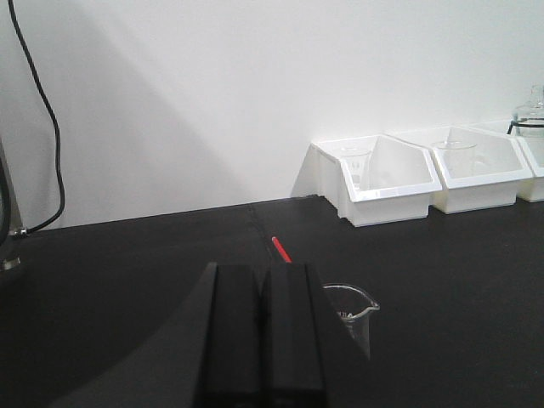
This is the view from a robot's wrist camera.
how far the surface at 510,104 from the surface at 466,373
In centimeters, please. 74.4 cm
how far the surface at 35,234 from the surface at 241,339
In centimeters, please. 83.2 cm
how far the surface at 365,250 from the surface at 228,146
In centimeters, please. 35.9 cm
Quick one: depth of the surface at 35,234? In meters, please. 0.799 m
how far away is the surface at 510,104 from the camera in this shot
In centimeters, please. 92.1 cm
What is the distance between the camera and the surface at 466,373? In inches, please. 14.4 in
